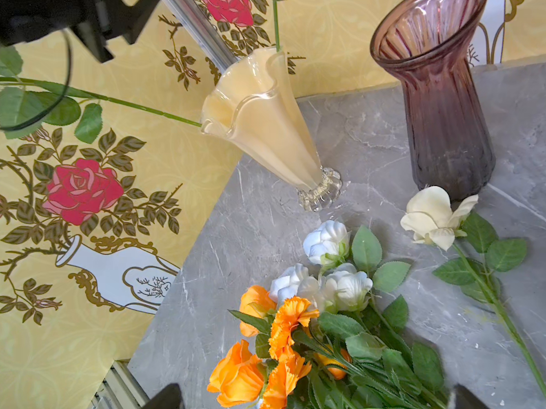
From the camera's perspective, should a hand pushing the orange rose seen at (237,377) sideways away from the gripper start on its right or left side?

Right.

Would a small rightward step of the gripper, as seen by the wrist camera, shrink its side-to-side gap to the orange rose seen at (237,377)?

No.

If this photo were rotated 180 degrees, which would then sit nearer the top edge, the orange marigold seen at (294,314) or the orange rose seen at (237,377)?

The orange rose.

